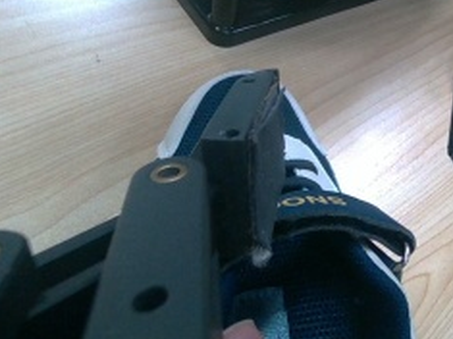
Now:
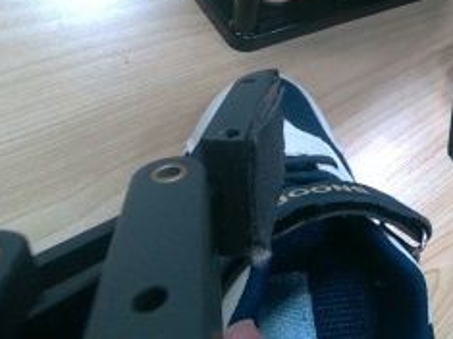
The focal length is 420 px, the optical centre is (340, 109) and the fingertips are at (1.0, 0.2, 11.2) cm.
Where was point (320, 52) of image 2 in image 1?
[304, 47]
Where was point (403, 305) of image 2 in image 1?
[384, 324]
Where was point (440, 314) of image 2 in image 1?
[429, 321]
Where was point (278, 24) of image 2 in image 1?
[259, 17]
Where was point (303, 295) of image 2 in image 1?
[278, 313]
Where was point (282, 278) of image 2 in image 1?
[255, 294]
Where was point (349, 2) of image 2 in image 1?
out of view
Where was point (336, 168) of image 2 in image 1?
[316, 173]
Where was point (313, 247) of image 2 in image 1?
[290, 260]
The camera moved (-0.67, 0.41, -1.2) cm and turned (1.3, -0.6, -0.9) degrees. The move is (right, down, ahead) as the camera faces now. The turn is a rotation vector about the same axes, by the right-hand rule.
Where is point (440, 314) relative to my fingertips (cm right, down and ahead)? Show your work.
Same point in image 1: (429, 321)
Lens distortion: small
With the camera's turn undone = (429, 321) rotated by (-1.3, 0.6, 0.9) degrees = (431, 335)
Disparity in y = 335 − 314 = 21 px
Pixels from centre = 335 − 109 = 226 px
Depth = (focal length × move down − pixels from centre × move ahead) ÷ disparity = (420 × 0.41 − 226 × (-1.2)) ÷ 21 = (172.2 − (-271.2)) ÷ 21 = 443.4 ÷ 21 = 21.1 cm
Right of the camera = (x − centre x) × depth ÷ focal length = (440 − 340) × 21.1 ÷ 420 = 5.0 cm
Down from the camera = (y − centre y) × depth ÷ focal length = (314 − 109) × 21.1 ÷ 420 = 10.3 cm
From the fingertips = (right, down, depth) − fingertips = (5.0, 10.3, 21.1) − (1.0, 0.2, 11.2) = (4.0, 10.1, 9.9) cm
Between the fingers? no
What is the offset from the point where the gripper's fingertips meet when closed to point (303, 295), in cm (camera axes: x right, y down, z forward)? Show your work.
Same point in image 1: (278, 313)
Lens distortion: small
With the camera's turn undone = (278, 313) rotated by (-1.3, 0.6, 0.9) degrees = (279, 324)
Disparity in y = 324 − 295 = 29 px
Pixels from centre = 324 − 109 = 215 px
Depth = (focal length × move down − pixels from centre × move ahead) ÷ disparity = (420 × 0.41 − 215 × (-1.2)) ÷ 29 = (172.2 − (-258)) ÷ 29 = 430.2 ÷ 29 = 14.8 cm
Right of the camera = (x − centre x) × depth ÷ focal length = (303 − 340) × 14.8 ÷ 420 = -1.3 cm
Down from the camera = (y − centre y) × depth ÷ focal length = (295 − 109) × 14.8 ÷ 420 = 6.6 cm
From the fingertips = (right, down, depth) − fingertips = (-1.3, 6.6, 14.8) − (1.0, 0.2, 11.2) = (-2.3, 6.4, 3.6) cm
Between the fingers? no
